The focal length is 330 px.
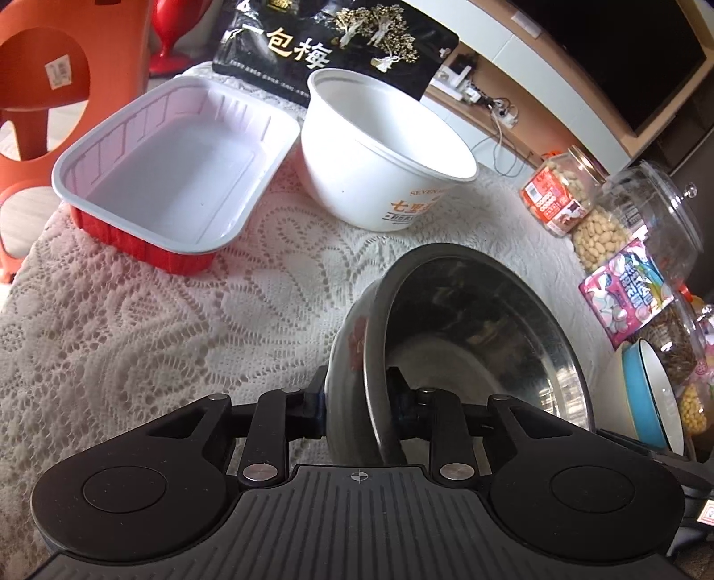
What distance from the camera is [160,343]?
13.7 cm

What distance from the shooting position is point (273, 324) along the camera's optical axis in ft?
0.570

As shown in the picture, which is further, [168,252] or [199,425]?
[168,252]

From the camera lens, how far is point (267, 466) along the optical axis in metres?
0.062

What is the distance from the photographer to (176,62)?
0.931 meters

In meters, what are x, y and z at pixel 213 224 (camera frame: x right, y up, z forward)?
(-0.089, 0.043, 0.190)

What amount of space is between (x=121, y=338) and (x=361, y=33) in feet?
1.129

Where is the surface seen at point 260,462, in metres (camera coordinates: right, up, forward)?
(-0.021, -0.036, 0.063)

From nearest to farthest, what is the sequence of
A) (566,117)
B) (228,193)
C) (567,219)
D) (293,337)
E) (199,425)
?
(199,425)
(293,337)
(228,193)
(567,219)
(566,117)

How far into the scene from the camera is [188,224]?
180mm

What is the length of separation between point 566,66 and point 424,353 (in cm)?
197.7

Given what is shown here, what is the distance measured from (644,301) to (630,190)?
21.3 centimetres

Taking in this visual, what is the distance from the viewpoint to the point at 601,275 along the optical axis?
0.413 metres

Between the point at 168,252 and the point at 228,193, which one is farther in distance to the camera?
the point at 228,193

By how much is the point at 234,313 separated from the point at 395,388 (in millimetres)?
95

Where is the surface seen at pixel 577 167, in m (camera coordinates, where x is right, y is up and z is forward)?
(0.364, 0.211, 0.438)

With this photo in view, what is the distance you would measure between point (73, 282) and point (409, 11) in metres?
0.375

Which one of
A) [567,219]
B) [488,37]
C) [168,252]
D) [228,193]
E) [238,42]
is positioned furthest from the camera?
[488,37]

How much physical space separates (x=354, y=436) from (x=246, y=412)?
35mm

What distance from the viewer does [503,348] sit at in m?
0.203

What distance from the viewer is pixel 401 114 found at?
0.278 m

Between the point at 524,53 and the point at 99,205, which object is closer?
the point at 99,205

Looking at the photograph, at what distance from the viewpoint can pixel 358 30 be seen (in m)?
0.265
